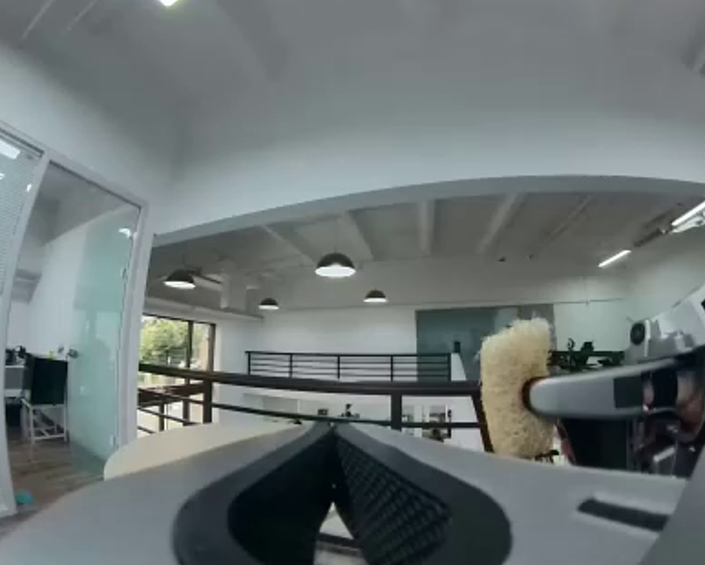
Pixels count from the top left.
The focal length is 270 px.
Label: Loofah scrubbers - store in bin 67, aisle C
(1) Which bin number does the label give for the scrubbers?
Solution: Bin 67
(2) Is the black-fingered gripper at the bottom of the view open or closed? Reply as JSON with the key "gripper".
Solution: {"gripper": "closed"}
(3) The scrubber at 514,386 and the surface at 94,284: how much farther off is the second one? A rough figure will do.
Solution: 1.7 meters
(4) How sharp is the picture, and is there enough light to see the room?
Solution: The room is lit well enough to see, but the picture is a bit soft and lacks fine detail.
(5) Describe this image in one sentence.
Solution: A wide-angle view from a robot's gripper shows an upper-floor office area with dark railings, hanging dome lamps and a glass door on the left, with a pale, fibrous scrubber at the end of a grey arm on the right.
(6) What's the depth of the surface at 313,152 in this frame? A rough figure will do.
Solution: 1.9 meters
